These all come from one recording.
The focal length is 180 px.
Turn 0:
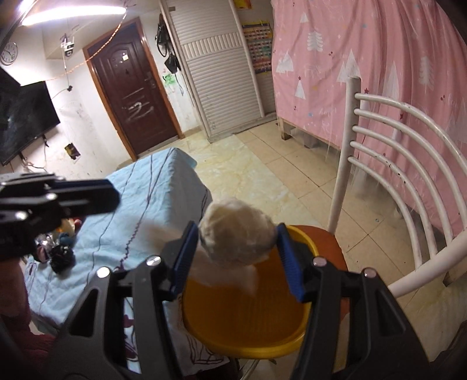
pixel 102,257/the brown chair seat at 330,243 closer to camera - Pixel 102,257
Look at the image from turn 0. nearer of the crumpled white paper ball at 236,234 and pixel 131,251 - The crumpled white paper ball at 236,234
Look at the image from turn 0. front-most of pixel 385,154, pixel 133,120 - Pixel 385,154
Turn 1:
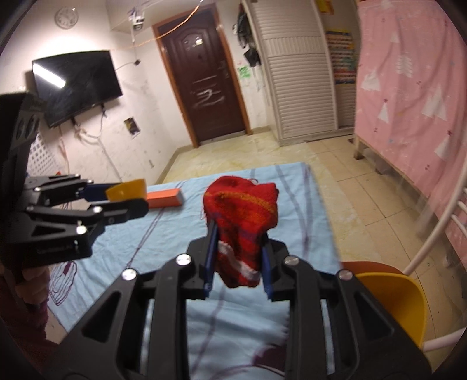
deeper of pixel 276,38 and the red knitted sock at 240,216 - Pixel 276,38
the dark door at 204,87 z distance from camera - 221.0 centimeters
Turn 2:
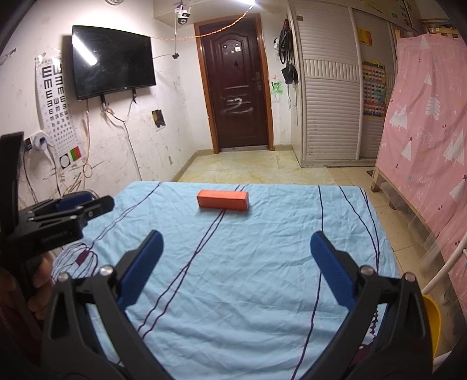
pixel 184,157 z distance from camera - 231.0 centimeters
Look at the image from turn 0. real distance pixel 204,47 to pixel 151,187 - 188.5 centimeters
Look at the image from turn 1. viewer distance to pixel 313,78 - 154.3 centimeters
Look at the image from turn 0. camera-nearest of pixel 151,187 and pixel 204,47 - Pixel 151,187
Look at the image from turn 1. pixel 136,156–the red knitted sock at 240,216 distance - 189.4 centimeters
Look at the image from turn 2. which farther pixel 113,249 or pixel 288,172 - Pixel 288,172
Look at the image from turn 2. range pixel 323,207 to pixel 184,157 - 223.5 centimeters
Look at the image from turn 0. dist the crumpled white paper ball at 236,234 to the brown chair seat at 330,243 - 45.7 centimeters
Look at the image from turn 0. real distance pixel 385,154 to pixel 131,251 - 109.0 centimeters
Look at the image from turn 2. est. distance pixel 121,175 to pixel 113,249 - 115.6 centimeters
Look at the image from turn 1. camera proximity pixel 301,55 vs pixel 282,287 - Pixel 282,287
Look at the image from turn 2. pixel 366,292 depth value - 5.0 centimeters
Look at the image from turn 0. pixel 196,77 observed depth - 164.2 centimeters
